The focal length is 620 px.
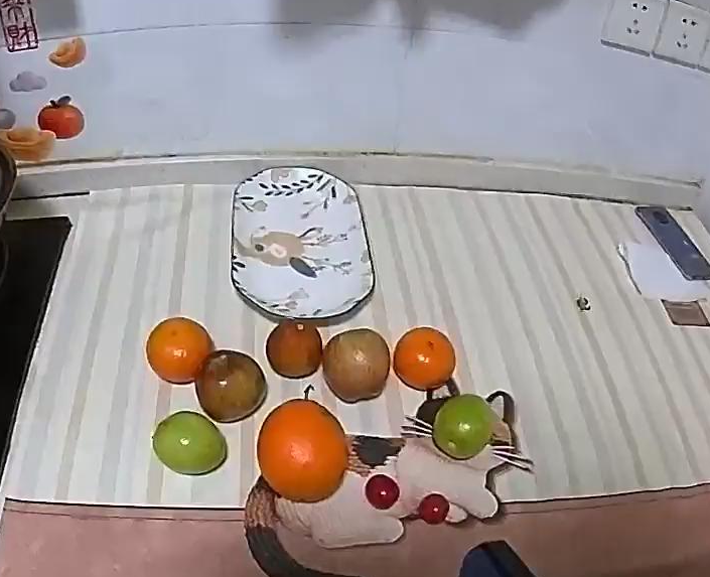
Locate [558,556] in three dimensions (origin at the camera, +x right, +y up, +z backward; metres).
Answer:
(0.197, -0.232, -0.505)

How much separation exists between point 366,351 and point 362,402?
0.169 feet

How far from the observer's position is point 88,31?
2.024ft

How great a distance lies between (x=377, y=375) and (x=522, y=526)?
198mm

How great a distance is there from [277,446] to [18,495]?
0.776ft

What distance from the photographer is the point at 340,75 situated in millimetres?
729

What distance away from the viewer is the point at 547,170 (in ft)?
2.867

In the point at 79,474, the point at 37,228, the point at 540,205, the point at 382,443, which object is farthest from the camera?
the point at 540,205

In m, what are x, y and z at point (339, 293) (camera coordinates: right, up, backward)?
(-0.016, -0.006, -0.679)

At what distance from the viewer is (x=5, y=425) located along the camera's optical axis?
50.1 centimetres

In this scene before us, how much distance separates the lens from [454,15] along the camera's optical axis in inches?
27.28

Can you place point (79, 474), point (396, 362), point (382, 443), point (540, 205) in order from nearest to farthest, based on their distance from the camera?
point (79, 474) < point (382, 443) < point (396, 362) < point (540, 205)

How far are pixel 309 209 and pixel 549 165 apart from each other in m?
0.372

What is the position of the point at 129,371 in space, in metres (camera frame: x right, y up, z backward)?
(-0.221, -0.080, -0.574)

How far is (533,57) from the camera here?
29.46 inches

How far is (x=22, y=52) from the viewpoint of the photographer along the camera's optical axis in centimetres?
61.1

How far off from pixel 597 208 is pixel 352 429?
1.866ft

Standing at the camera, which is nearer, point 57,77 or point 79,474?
point 79,474

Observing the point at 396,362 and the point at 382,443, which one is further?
the point at 396,362

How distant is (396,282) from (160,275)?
0.886 feet

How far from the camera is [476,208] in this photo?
33.18 inches

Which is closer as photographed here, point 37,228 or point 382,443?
point 382,443

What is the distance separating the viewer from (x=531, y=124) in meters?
0.827
